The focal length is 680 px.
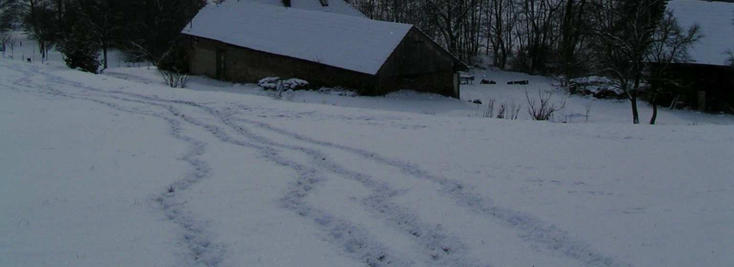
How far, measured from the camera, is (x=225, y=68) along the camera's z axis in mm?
36719

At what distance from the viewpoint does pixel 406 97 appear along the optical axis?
101 feet

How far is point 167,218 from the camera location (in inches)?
318

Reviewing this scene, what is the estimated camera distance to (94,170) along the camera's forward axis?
10.3 m

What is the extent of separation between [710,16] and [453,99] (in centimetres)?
1440

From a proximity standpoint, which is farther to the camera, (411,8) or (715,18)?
(411,8)

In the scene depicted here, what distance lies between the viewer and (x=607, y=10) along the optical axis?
4434 cm

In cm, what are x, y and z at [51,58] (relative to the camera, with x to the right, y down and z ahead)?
(-2707, -641, 5828)

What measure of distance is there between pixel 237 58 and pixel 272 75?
2.99 m

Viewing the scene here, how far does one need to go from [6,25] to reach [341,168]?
239 feet

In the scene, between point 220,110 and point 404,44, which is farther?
point 404,44

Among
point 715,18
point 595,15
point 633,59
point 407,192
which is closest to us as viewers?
point 407,192

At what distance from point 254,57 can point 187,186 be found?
26.0 meters

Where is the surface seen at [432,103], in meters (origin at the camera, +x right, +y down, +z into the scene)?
(2.89, -1.34, 30.09)

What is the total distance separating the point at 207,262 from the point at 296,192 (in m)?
2.72

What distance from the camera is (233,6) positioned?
40000 millimetres

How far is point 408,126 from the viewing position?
14445 mm

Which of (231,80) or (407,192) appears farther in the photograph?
(231,80)

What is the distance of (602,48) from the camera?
32.8 m

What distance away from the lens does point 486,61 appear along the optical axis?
194ft

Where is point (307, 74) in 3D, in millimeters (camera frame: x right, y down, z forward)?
(-2863, -2794, 32438)

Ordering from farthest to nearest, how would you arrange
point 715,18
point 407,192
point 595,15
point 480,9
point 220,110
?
point 480,9
point 595,15
point 715,18
point 220,110
point 407,192

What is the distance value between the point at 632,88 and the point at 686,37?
6293mm
